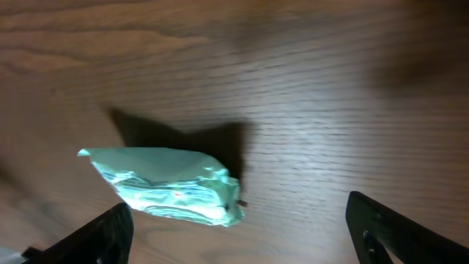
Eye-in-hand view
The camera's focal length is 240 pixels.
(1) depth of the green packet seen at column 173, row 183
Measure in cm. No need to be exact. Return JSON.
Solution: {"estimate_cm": 15}
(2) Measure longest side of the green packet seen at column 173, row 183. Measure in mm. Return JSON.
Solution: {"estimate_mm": 105}
